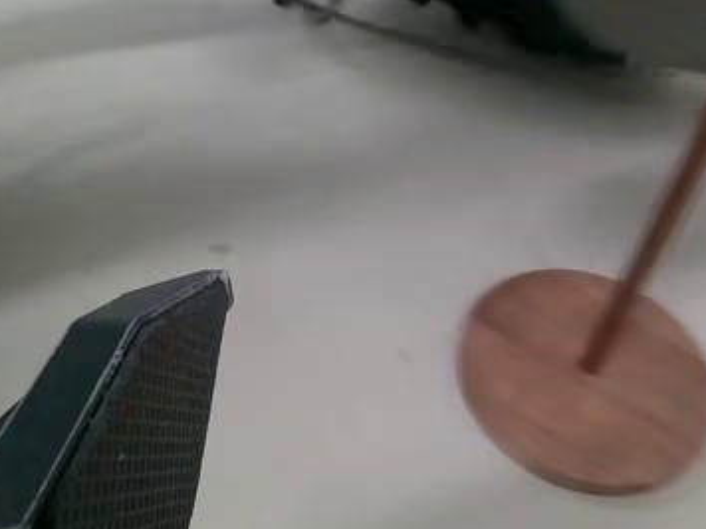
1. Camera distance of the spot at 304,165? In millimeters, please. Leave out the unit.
486
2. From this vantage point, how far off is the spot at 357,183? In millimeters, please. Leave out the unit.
480
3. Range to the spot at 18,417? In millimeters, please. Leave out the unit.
68
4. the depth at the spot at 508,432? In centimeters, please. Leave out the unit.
34.9
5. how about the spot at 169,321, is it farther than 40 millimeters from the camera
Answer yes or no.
Yes
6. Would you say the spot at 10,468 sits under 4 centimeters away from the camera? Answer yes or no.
No
